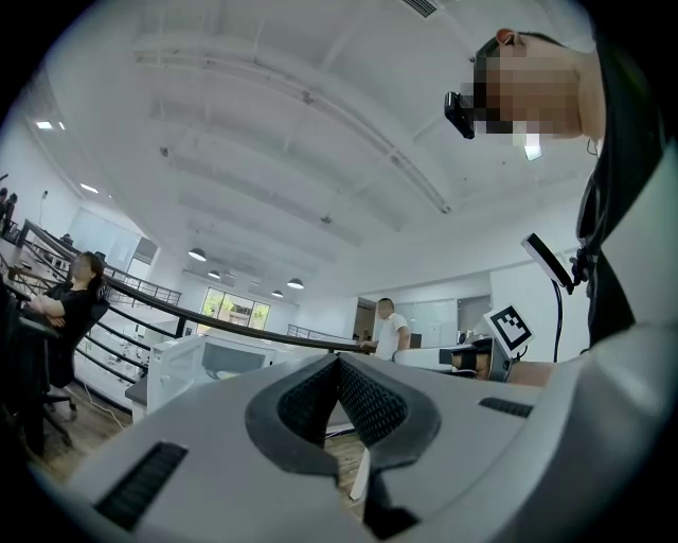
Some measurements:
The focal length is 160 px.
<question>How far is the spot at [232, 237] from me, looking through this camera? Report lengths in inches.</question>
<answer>211.3in</answer>
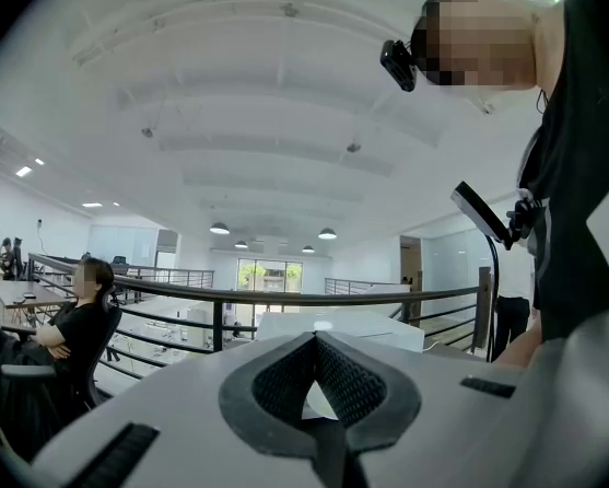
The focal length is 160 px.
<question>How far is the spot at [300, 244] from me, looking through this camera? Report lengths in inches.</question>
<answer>325.6in</answer>
